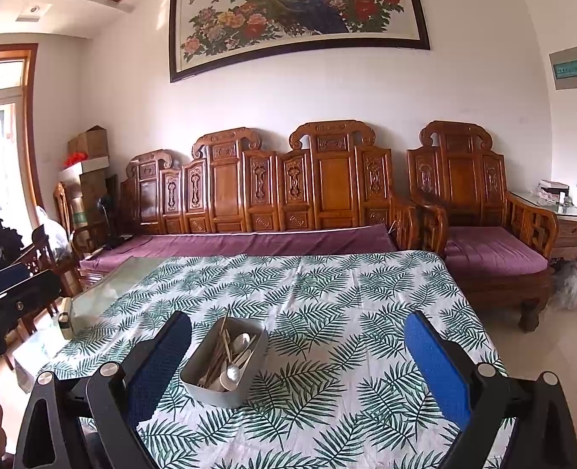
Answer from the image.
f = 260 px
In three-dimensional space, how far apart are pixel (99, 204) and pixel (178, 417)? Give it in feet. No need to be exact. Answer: 6 feet
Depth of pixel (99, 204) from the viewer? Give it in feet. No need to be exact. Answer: 5 feet
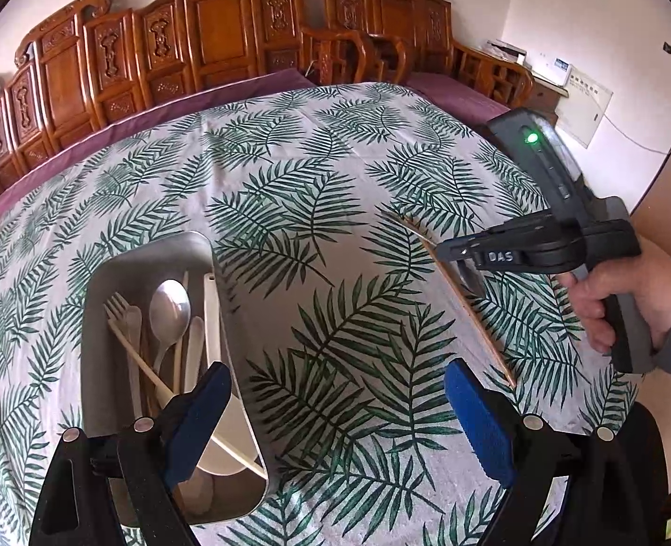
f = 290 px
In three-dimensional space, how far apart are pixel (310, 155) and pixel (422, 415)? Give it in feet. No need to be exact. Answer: 1 foot
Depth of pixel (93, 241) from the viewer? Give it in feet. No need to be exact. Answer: 1 foot
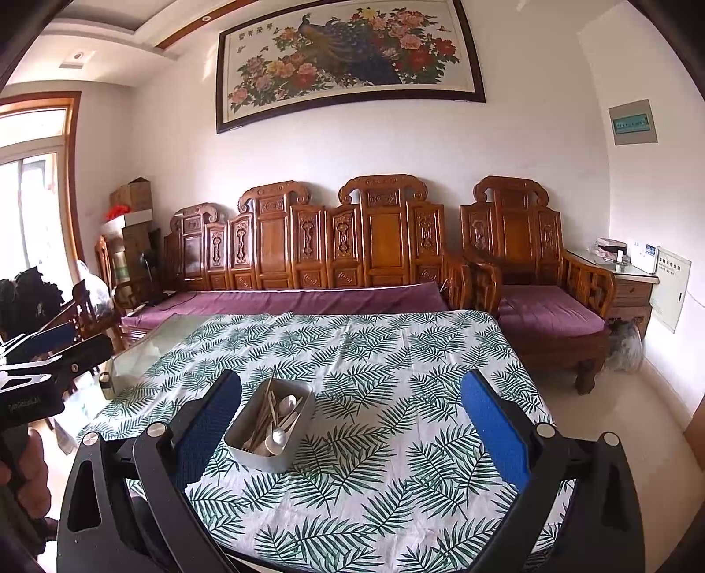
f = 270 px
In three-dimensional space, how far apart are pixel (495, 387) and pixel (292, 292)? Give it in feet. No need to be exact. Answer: 4 feet
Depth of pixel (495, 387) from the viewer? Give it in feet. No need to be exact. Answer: 2 feet
